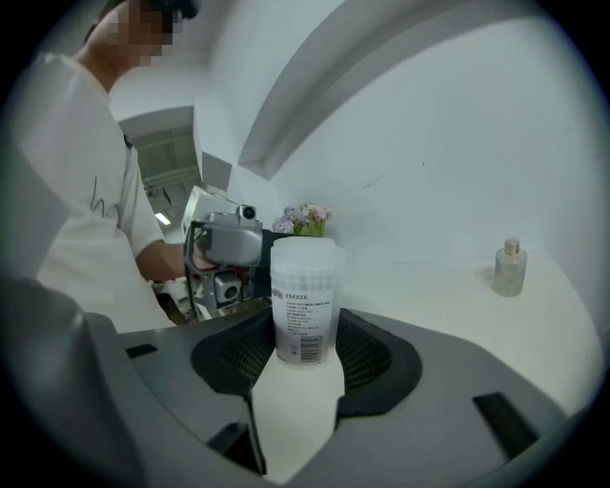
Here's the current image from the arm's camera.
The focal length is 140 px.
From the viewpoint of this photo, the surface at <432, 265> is 13 in away.
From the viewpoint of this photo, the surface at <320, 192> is 23 in away.
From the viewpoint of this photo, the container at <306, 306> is 3 in away.
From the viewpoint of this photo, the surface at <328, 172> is 20 in away.
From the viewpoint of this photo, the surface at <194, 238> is 6 in away.
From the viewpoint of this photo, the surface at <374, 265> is 20 in away.
